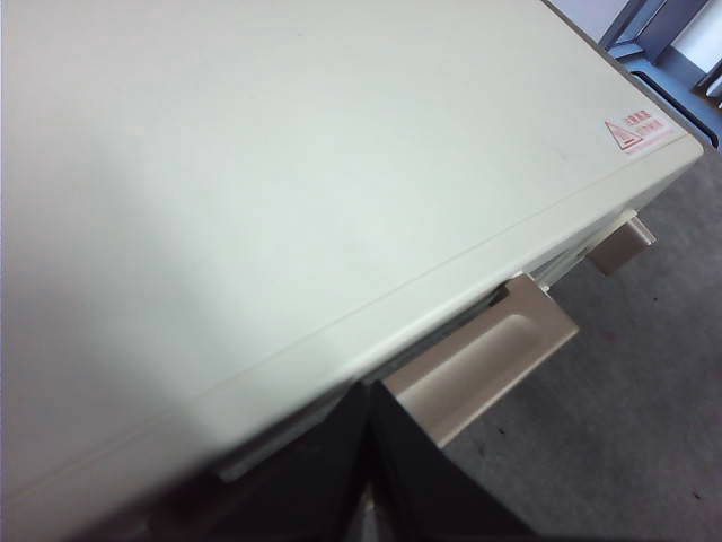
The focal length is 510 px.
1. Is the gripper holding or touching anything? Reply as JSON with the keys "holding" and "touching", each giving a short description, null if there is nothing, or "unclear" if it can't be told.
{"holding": null, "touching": "unclear"}
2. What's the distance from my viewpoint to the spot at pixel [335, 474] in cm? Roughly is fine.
8cm
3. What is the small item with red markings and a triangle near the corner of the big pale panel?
a warning label
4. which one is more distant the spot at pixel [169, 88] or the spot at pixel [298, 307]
The spot at pixel [169, 88]
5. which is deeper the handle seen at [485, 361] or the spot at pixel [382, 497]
The handle seen at [485, 361]
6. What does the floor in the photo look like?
plain dark grey
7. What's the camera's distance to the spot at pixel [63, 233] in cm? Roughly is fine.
12cm
